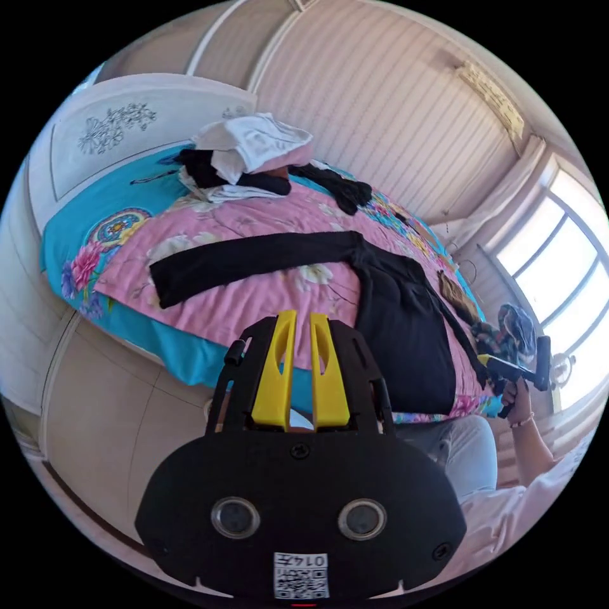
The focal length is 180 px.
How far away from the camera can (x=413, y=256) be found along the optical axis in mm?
809

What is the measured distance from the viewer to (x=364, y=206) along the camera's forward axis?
978mm

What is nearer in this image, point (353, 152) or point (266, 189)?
point (266, 189)

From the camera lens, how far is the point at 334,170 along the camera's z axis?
1390 mm

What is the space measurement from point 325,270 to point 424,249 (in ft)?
3.397

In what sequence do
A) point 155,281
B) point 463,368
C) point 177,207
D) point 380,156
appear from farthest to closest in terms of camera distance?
1. point 380,156
2. point 463,368
3. point 177,207
4. point 155,281

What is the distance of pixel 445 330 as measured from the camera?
510mm

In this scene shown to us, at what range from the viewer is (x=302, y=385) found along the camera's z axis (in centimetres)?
31.4

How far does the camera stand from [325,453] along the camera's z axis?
0.045 m

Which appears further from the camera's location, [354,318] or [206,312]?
[354,318]

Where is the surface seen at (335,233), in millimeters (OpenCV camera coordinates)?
(95, -261, 567)

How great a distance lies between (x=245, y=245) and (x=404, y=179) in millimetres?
2117

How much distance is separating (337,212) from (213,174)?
532 mm

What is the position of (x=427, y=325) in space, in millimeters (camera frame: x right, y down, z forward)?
(379, 47, 495)

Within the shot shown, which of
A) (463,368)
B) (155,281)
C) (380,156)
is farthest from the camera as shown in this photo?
(380,156)

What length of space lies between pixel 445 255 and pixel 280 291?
150.3cm

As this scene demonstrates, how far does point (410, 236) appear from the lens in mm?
1039

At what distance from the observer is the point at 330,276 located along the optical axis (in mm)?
432

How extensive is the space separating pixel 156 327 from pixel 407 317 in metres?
0.608

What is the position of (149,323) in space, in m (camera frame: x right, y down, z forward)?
(-0.280, 0.022, 0.242)

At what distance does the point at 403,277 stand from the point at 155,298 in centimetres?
72.1

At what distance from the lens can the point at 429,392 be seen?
38.7 centimetres

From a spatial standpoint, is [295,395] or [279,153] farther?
[279,153]
